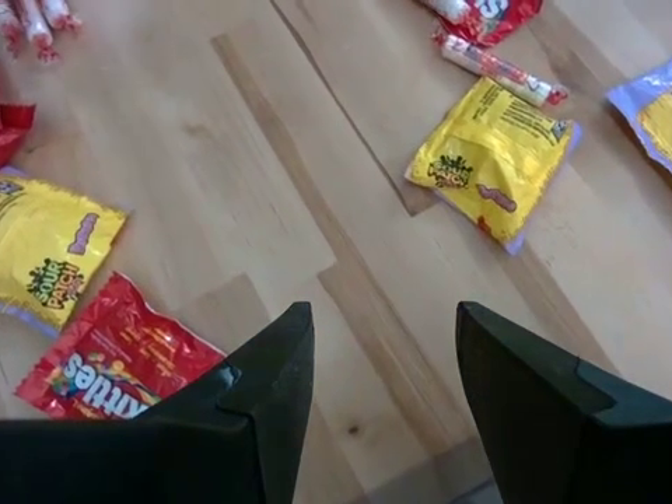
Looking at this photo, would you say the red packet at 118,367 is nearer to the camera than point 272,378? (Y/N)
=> N
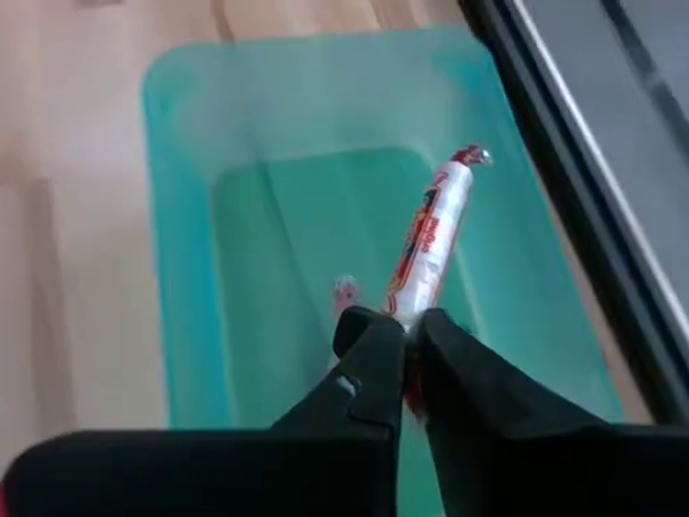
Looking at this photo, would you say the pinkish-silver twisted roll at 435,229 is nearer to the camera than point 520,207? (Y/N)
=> Y
